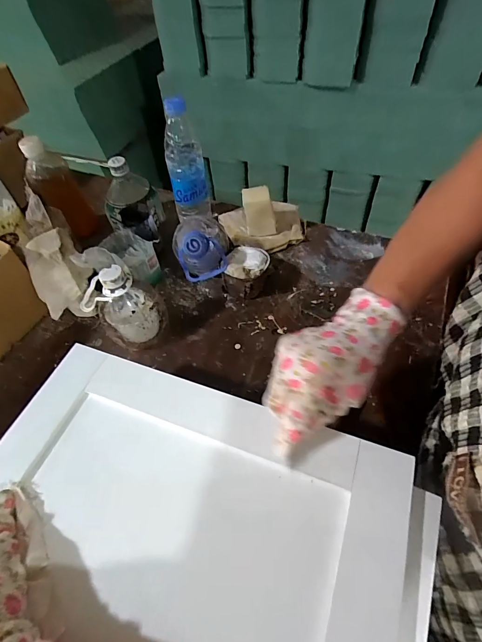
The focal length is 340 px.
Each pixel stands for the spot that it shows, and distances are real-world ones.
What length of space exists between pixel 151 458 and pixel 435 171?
3.464 ft

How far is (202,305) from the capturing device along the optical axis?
53.0 cm

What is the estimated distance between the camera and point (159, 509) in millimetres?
280

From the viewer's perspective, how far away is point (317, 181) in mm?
1089

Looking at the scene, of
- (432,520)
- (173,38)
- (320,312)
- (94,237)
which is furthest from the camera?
(173,38)

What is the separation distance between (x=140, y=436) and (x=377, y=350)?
22.4 cm

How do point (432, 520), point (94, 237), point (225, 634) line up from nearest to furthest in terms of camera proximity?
1. point (225, 634)
2. point (432, 520)
3. point (94, 237)

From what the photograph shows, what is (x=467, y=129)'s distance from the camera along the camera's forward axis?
0.87m

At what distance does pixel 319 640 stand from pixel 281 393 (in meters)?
0.16

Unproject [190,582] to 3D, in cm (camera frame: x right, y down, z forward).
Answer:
(-3.7, 19.3, 24.9)

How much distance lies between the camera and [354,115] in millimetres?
910

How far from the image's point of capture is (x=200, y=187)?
0.59 m

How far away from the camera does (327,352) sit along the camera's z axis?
0.26 metres

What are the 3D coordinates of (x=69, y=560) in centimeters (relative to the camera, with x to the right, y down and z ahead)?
(-13.3, 18.5, 26.1)

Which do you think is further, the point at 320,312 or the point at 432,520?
the point at 320,312

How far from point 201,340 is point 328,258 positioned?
0.840ft

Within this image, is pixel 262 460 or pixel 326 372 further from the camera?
pixel 262 460

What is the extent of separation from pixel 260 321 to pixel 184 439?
0.24 metres

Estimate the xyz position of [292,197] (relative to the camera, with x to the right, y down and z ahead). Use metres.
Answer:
(0.176, -0.422, 1.159)

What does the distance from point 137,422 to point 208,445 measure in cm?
7.2

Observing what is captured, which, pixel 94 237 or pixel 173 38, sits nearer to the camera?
pixel 94 237

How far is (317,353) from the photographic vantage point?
10.37 inches

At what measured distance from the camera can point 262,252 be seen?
0.51m
